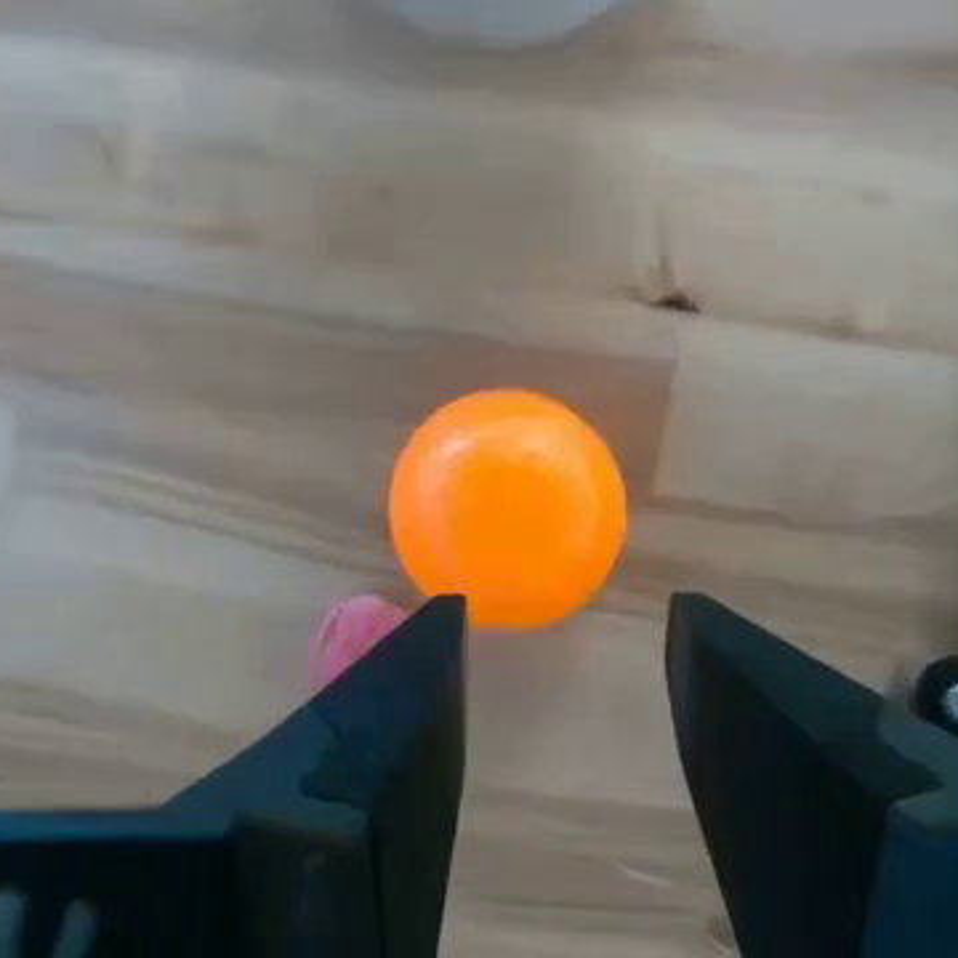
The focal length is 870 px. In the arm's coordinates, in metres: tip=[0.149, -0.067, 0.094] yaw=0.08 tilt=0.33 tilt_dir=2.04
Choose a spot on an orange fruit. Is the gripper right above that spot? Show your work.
Orange fruit: pixel (512, 506)
Going straight down, the gripper lands at: (590, 558)
Offset right in the picture ≈ -0.016 m
Offset up in the picture ≈ 0.011 m
Picture right, in the arm's axes = (cos(yaw), sin(yaw)) = (cos(0.08), sin(0.08)) = (0.997, 0.080)
Picture up, in the arm's axes = (-sin(yaw), cos(yaw)) = (-0.080, 0.997)
Move = offset right × picture right + offset up × picture up = -0.016 × (0.997, 0.080) + 0.011 × (-0.080, 0.997) = (-0.017, 0.010) m
New position = tip + move = (0.149, -0.067) + (-0.017, 0.010) = (0.132, -0.057) m
Length of the move = √((-0.017)² + 0.010²) = 0.01972 m
Lined up (within 0.02 m)? 0.01972 < 0.02, so yes
